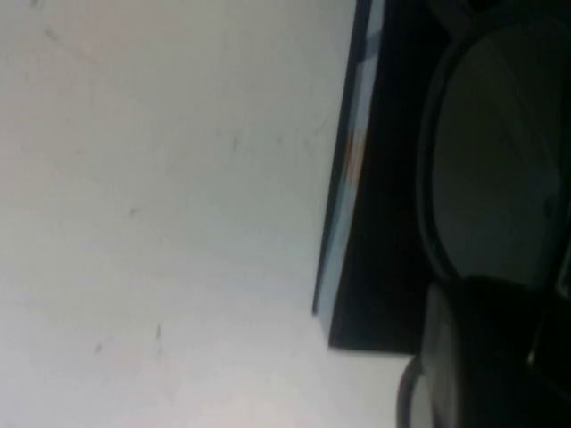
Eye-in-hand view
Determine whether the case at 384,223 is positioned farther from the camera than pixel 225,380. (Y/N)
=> N
